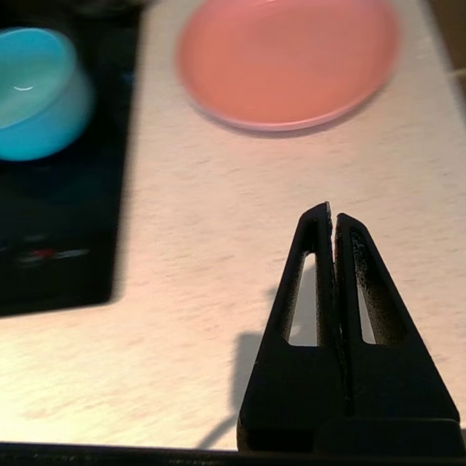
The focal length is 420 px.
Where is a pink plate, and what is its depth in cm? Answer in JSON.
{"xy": [287, 61], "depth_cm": 40.3}
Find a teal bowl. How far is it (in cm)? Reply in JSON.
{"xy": [4, 94], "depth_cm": 38.4}
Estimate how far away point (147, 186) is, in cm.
35.1
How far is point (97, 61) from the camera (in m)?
0.418
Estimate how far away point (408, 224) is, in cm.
31.1
